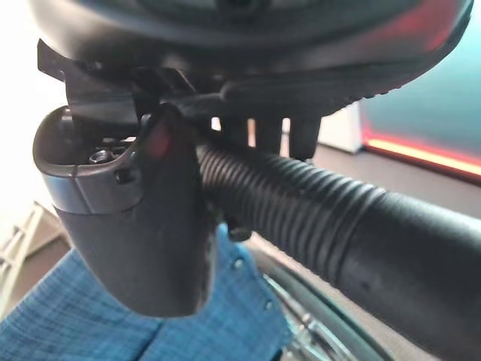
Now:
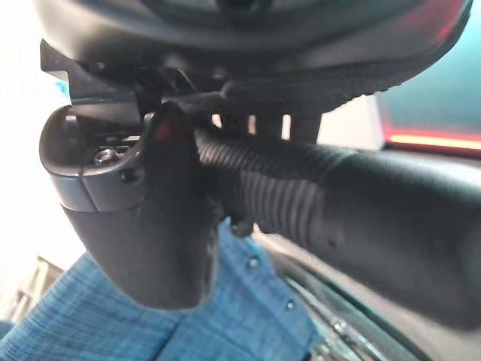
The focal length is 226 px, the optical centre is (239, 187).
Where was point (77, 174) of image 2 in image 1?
moved
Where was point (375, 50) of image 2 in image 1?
on the gripper
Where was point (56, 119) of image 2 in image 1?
on the gripper
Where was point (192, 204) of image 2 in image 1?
on the gripper
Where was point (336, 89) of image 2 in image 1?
on the gripper
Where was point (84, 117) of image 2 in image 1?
on the gripper
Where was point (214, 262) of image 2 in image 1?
on the gripper
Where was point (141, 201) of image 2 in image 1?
on the gripper
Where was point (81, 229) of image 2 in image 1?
on the gripper
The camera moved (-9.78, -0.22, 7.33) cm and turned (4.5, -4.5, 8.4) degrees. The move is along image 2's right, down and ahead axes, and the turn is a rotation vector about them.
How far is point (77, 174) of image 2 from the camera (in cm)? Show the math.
Match in image 1: it moved, so can't triangulate
Depth by eye ≈ 5.4 cm
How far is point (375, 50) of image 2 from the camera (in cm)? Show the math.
Match in image 1: it moves with the camera, so can't triangulate
Depth by eye ≈ 4.9 cm
